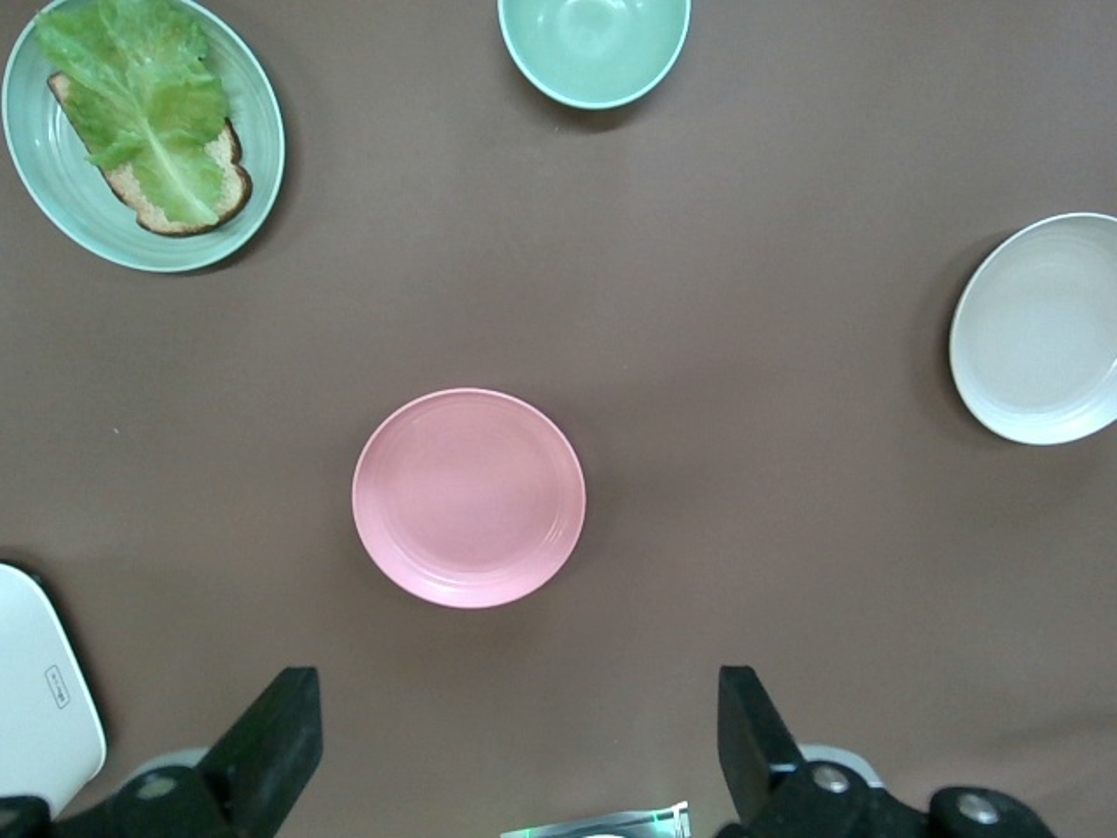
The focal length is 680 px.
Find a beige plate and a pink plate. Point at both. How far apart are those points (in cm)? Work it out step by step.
Beige plate: pixel (1044, 329), depth ≈ 58.8 cm
Pink plate: pixel (468, 496), depth ≈ 60.1 cm
Offset across the image ≈ 52.8 cm
Depth offset = 60.1 - 58.8 = 1.3 cm
Distance = √(offset across the image² + depth offset²) = √(52.8² + 1.3²) = 52.8 cm
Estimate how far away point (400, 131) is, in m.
0.529
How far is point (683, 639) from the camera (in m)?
0.647
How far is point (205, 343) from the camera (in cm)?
55.8
